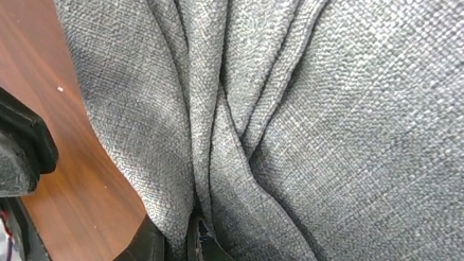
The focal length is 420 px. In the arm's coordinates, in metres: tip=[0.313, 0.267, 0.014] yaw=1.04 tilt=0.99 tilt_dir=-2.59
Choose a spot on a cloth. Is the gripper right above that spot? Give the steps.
Cloth: pixel (296, 72)
Where the gripper would land: (201, 210)
Gap right in the picture ≈ 0.036 m
Gap up in the picture ≈ 0.059 m
Picture right, in the arm's axes = (cos(yaw), sin(yaw)) = (cos(1.04), sin(1.04)) = (0.506, 0.862)
Picture up, in the arm's axes = (-sin(yaw), cos(yaw)) = (-0.862, 0.506)
Move = gap right · picture right + gap up · picture up = 0.036 · (0.506, 0.862) + 0.059 · (-0.862, 0.506) = (-0.033, 0.061) m
Goal = tip + move = (0.313, 0.267) + (-0.033, 0.061) = (0.280, 0.328) m
Length of the move = √((-0.033)² + 0.061²) = 0.069 m
Lined up (within 0.02 m)? 0.069 ≥ 0.02, so no
